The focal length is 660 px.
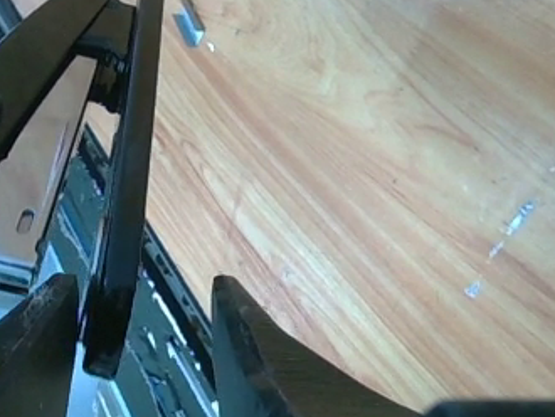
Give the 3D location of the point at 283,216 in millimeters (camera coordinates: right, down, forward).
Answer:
(2, 4, 319)

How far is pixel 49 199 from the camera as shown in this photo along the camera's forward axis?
0.481 ft

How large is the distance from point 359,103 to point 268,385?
0.654 ft

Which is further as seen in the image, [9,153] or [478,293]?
[478,293]

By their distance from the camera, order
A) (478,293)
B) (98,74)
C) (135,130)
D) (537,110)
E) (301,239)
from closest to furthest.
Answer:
1. (135,130)
2. (98,74)
3. (537,110)
4. (478,293)
5. (301,239)

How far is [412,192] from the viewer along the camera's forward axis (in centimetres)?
25.5

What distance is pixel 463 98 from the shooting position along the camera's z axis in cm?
23.4

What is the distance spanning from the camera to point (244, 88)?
331mm

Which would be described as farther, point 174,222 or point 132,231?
point 174,222

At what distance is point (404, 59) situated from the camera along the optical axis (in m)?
0.25

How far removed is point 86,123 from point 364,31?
0.998 feet

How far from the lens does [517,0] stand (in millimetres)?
215

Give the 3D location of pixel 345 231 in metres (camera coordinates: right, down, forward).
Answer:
(0.028, 0.010, 0.287)

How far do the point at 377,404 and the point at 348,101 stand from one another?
205mm

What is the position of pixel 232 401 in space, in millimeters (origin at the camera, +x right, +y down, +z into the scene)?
(-7, 31, 104)

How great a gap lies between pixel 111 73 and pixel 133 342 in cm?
32.1

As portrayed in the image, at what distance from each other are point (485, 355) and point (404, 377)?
4.0cm

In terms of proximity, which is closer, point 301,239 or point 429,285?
point 429,285

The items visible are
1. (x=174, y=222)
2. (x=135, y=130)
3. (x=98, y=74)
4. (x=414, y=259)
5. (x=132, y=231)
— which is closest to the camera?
(x=132, y=231)

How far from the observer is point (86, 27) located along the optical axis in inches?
7.58

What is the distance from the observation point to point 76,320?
140 mm

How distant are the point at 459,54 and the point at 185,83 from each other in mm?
183

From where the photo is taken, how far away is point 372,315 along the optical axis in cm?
28.0
